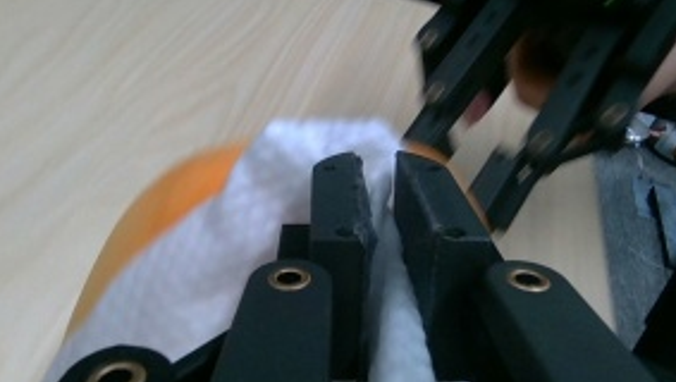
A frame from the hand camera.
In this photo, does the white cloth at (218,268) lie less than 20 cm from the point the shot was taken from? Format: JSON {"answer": true}
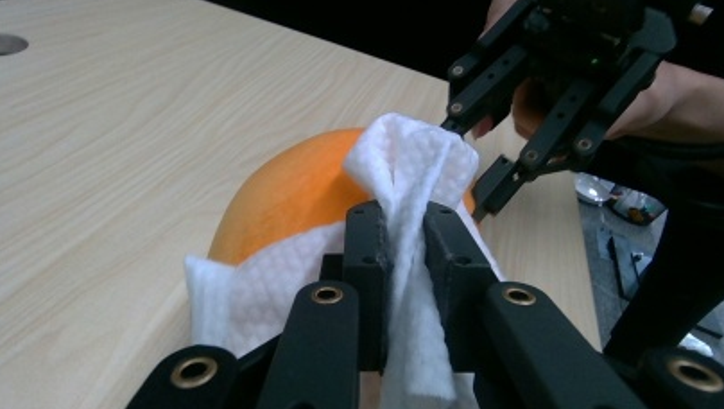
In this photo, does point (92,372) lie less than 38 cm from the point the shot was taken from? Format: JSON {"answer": true}
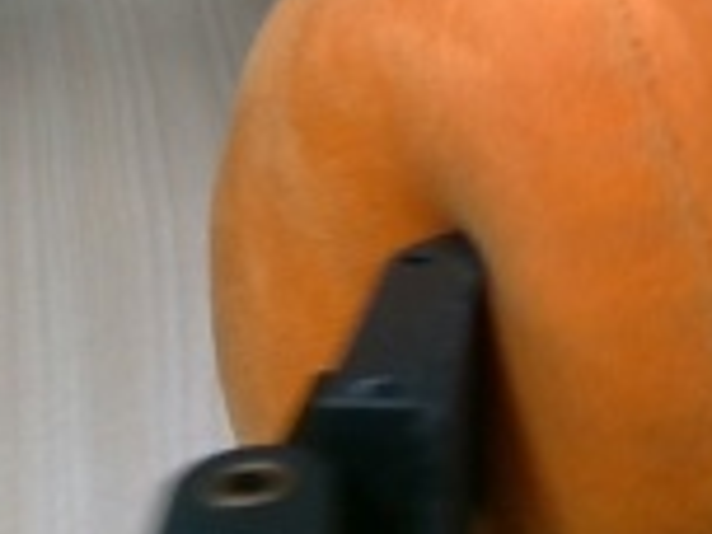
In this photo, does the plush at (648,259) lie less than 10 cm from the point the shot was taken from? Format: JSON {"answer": true}
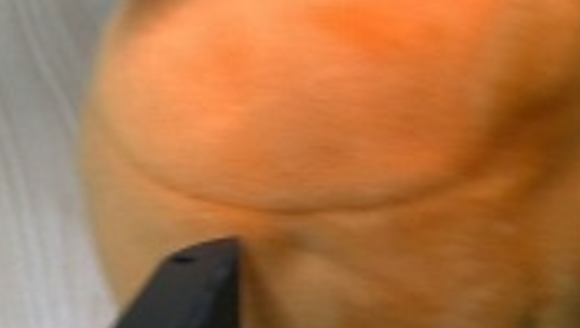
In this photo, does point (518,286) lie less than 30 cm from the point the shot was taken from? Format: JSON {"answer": true}
